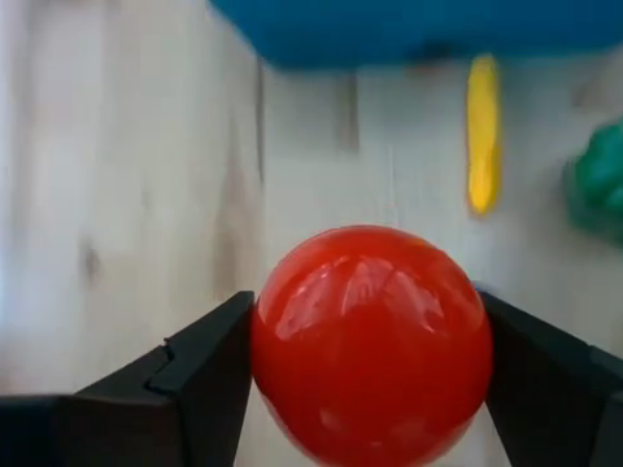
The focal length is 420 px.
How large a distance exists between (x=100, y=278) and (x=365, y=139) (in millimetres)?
148

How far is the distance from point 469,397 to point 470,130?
13.4 cm

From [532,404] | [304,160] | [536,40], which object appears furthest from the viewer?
[304,160]

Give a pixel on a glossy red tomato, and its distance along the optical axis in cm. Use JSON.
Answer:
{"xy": [369, 340], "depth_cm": 8.6}

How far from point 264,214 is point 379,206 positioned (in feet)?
0.18

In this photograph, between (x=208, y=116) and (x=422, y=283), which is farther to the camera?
(x=208, y=116)

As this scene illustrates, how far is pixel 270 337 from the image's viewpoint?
0.09m

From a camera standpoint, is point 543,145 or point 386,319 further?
point 543,145

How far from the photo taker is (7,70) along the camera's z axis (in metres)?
0.24

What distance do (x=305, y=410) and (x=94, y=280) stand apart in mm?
163

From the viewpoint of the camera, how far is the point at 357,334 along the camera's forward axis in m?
0.09

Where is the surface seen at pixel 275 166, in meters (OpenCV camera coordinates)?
(-0.017, -0.033, 0.207)

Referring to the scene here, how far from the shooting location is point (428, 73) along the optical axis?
0.20m

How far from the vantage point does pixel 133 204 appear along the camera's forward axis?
0.22 meters

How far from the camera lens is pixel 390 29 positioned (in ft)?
0.55

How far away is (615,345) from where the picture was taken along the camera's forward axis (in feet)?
0.56

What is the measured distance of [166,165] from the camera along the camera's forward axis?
21.7 centimetres

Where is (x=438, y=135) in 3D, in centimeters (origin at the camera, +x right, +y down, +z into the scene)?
(6.0, -4.6, 19.7)
